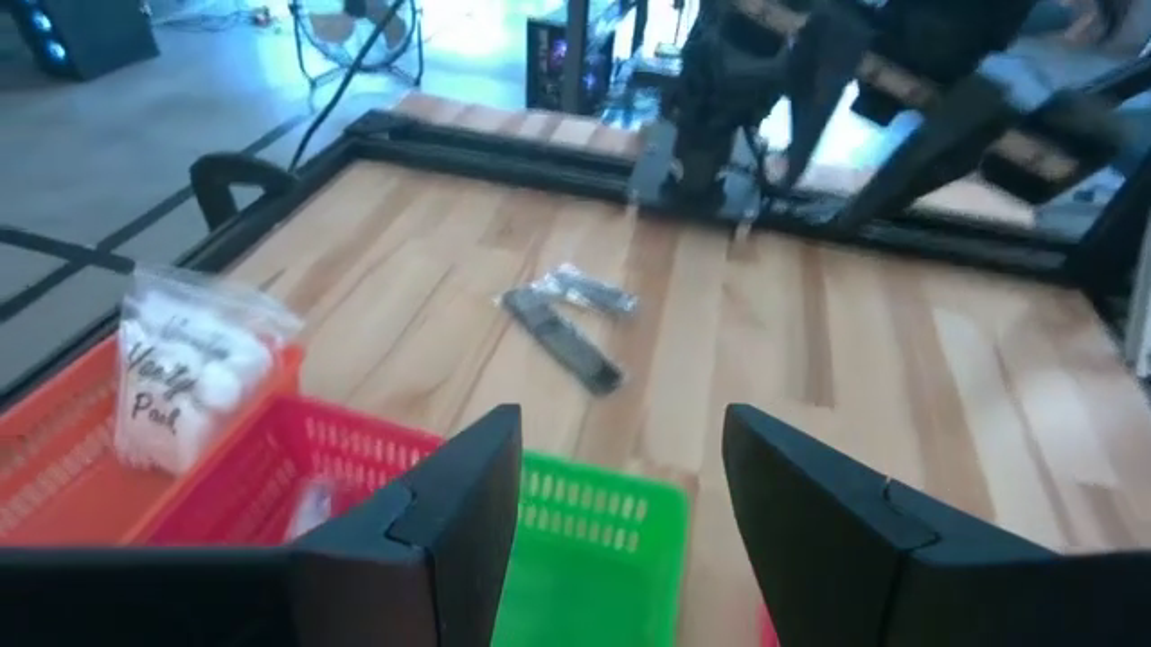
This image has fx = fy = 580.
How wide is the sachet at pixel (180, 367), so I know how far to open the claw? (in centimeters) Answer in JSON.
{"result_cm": 8.0}
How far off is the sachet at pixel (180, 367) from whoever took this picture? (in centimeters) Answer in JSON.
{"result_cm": 30.8}
